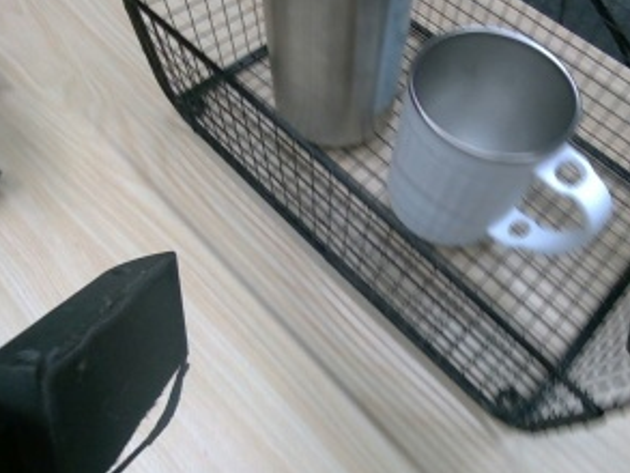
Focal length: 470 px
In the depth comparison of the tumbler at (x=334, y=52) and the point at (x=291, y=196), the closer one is the tumbler at (x=334, y=52).
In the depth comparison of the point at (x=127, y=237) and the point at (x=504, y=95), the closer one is the point at (x=504, y=95).
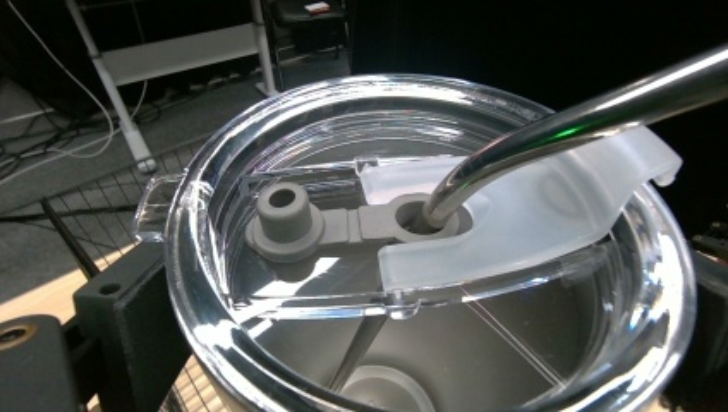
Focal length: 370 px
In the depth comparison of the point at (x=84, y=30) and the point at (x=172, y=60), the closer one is the point at (x=84, y=30).
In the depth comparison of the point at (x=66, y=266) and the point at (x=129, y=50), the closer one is the point at (x=66, y=266).
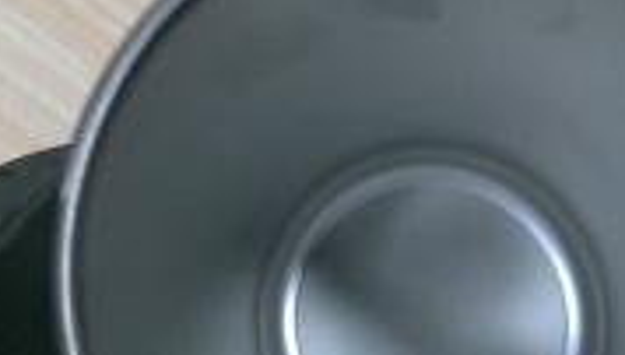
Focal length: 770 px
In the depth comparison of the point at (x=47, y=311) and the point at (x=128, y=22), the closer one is the point at (x=47, y=311).
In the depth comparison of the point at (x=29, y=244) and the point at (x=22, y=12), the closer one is the point at (x=29, y=244).
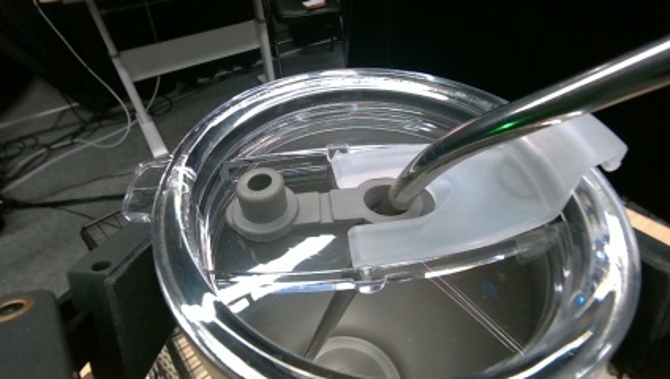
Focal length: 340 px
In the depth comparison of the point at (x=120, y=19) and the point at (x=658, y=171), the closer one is the point at (x=658, y=171).
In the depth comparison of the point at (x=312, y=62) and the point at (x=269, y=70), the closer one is the point at (x=269, y=70).
